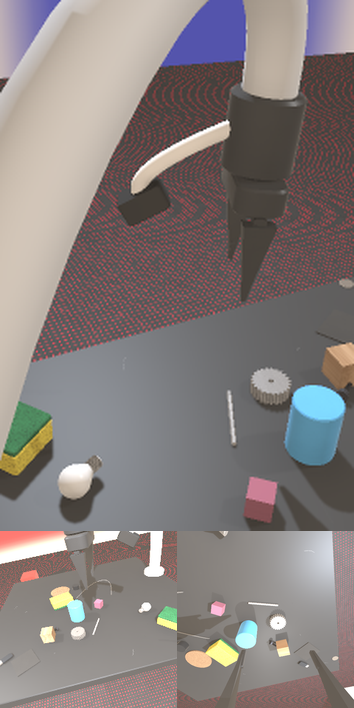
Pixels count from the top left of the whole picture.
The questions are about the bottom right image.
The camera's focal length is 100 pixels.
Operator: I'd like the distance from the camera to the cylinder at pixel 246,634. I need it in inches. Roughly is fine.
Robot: The depth is 9 inches.
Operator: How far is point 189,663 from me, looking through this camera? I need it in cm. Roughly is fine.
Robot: It's 37 centimetres away.
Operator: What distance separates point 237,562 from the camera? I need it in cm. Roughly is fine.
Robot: I'd say 21 centimetres.
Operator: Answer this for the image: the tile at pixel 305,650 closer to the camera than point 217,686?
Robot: yes
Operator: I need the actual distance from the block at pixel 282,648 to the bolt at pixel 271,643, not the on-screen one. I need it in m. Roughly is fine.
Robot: About 0.04 metres apart.
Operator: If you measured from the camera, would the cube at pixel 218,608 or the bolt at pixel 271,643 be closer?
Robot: The cube, I think.
